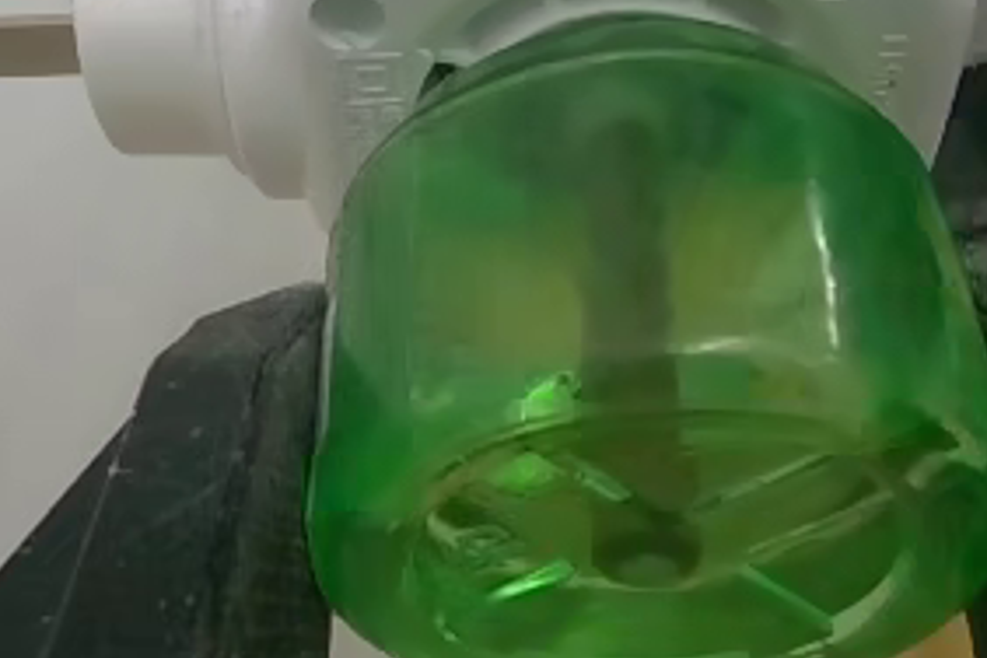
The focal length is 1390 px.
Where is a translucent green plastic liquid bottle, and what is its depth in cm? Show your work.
Position in the image: (670, 442)
Opposite edges: (330, 360), (985, 360)
Apparent span = 985 − 330 = 655 px
Real span ≈ 3.6 cm
Depth = focal length × real span ÷ apparent span = 1390 × 3.6 ÷ 655 = 7.6 cm
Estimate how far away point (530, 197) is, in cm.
7.6
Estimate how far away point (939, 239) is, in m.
0.082
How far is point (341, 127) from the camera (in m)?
0.094
